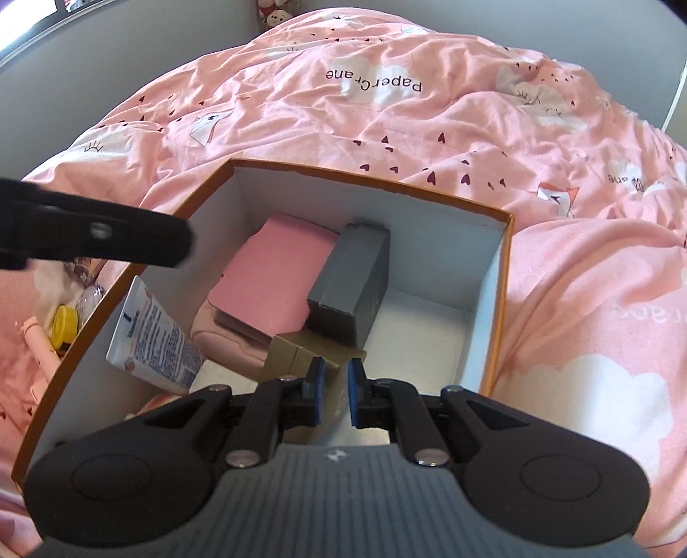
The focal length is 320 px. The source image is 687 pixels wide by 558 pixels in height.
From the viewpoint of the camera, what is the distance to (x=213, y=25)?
1.28 meters

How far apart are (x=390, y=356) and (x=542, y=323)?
11.9 centimetres

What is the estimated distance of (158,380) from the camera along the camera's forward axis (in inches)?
7.12

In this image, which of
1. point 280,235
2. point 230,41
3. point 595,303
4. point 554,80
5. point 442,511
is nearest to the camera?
point 442,511

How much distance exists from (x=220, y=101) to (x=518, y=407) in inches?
24.29

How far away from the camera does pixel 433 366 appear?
0.785 ft

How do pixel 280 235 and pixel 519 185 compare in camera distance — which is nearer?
pixel 280 235

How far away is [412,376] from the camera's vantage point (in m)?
0.24

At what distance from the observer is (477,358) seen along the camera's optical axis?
0.17m

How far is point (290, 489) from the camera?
4.6cm

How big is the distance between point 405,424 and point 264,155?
331mm

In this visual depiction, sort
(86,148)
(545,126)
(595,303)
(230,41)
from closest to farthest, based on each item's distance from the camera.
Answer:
1. (595,303)
2. (86,148)
3. (545,126)
4. (230,41)

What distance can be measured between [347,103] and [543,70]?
505 millimetres

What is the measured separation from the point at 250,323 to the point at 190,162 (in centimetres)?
27.1

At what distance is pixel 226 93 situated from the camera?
1.604 ft

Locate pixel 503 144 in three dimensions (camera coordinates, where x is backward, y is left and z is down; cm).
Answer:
(-38.8, -23.8, -20.8)

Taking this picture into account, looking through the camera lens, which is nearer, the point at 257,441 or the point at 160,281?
the point at 257,441

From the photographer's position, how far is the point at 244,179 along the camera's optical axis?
24.2cm

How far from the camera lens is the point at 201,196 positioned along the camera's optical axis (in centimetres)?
21.5

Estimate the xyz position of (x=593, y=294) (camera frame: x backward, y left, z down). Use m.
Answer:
(-0.184, -0.190, 0.004)

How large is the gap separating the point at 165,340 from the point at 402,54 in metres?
0.58

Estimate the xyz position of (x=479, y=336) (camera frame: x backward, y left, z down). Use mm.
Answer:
(-179, -85, 29)

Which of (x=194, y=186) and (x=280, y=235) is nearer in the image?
(x=280, y=235)
